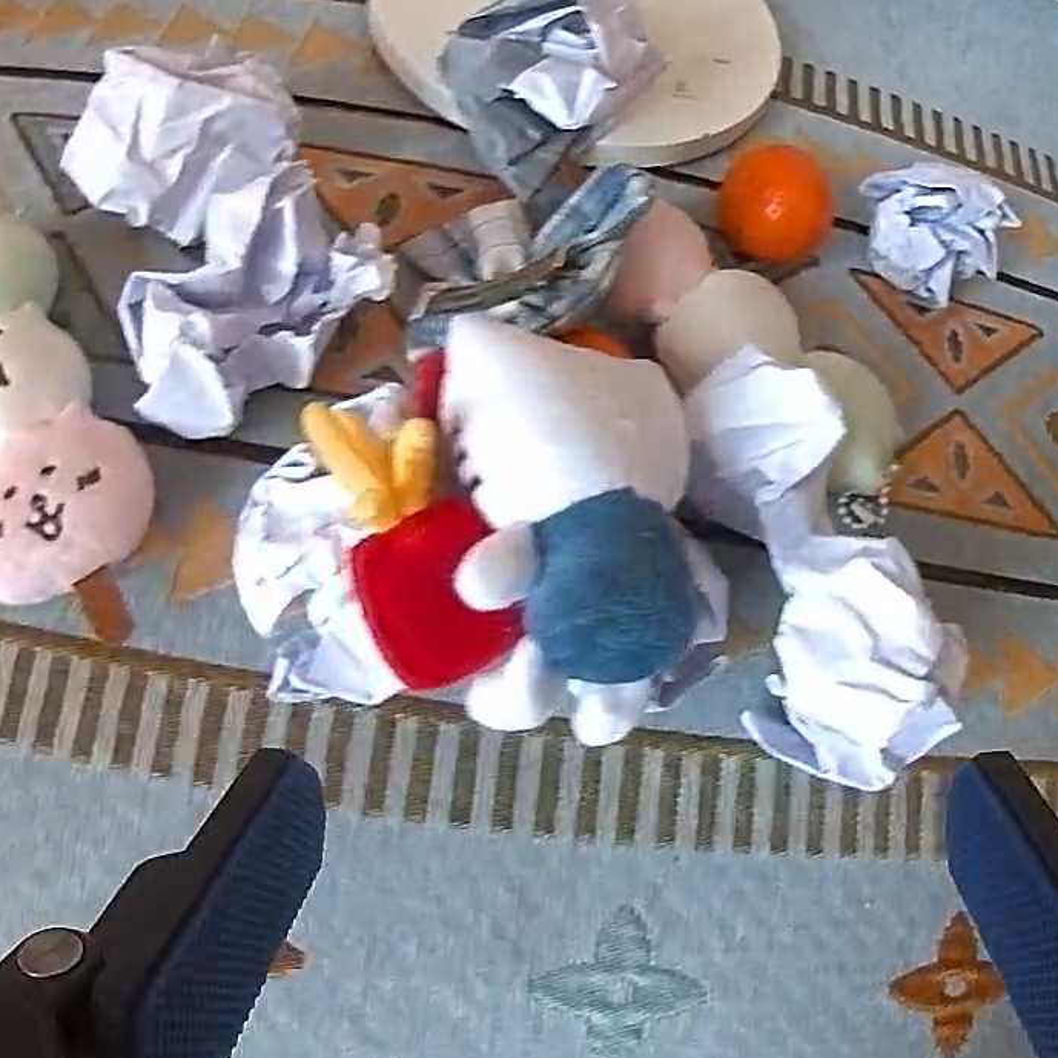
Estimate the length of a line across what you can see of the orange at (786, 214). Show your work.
Actual size ≈ 3.9 cm
Edges: (720, 182), (828, 234)
Size in pixels = √((828 − 720)² + (234 − 182)²) = 120 px
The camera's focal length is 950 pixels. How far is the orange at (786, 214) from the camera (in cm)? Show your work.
Depth = focal length × actual size / size in pixels = 950 × 3.9 / 120 = 30.9 cm
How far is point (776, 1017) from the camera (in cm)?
22.0
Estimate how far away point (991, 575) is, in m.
0.291
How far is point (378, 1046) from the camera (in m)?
0.193
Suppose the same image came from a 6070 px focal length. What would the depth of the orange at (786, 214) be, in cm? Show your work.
Depth = focal length × actual size / size in pixels = 6070 × 3.9 / 120 = 197.3 cm
